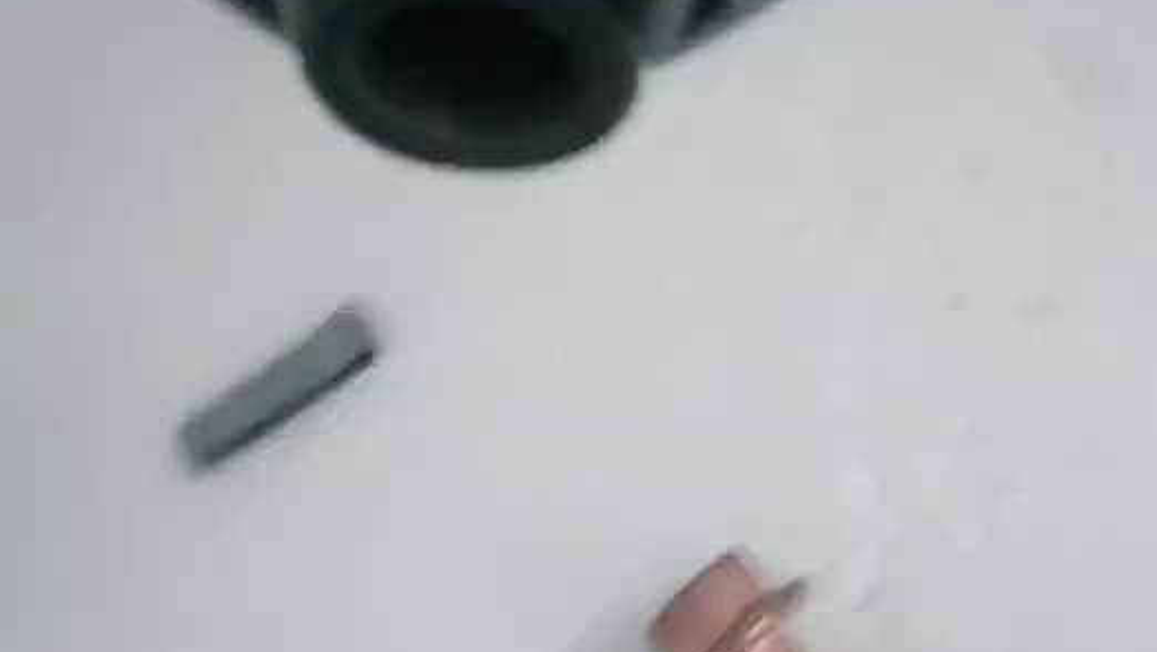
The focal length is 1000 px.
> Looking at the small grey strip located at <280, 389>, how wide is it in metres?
0.014 m
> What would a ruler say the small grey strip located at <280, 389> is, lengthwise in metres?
0.056 m
